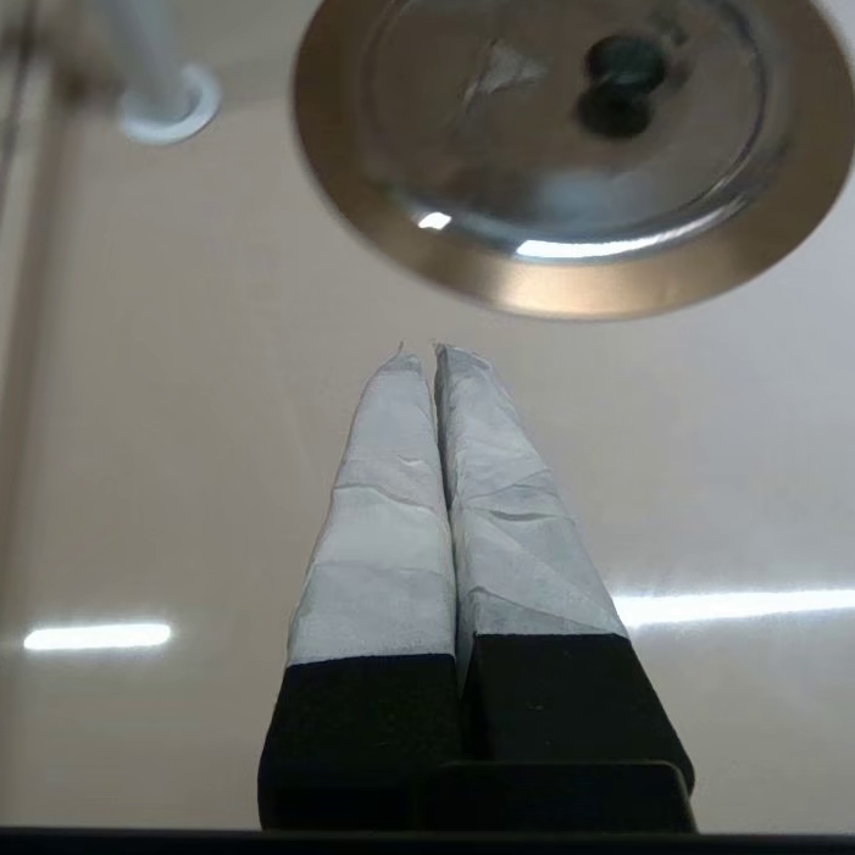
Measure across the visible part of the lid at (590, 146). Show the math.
Actual size ≈ 28.8 cm
Endpoints: (305, 146), (853, 146)
Apparent size = 853 − 305 = 548 px
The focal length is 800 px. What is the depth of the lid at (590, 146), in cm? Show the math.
Distance = focal length × actual size / apparent size = 800 × 28.8 / 548 = 42.0 cm
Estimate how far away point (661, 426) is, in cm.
36.3
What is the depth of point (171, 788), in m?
0.318
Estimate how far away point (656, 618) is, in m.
0.331
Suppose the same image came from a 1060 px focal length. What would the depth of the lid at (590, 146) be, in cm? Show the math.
Distance = focal length × actual size / apparent size = 1060 × 28.8 / 548 = 55.7 cm
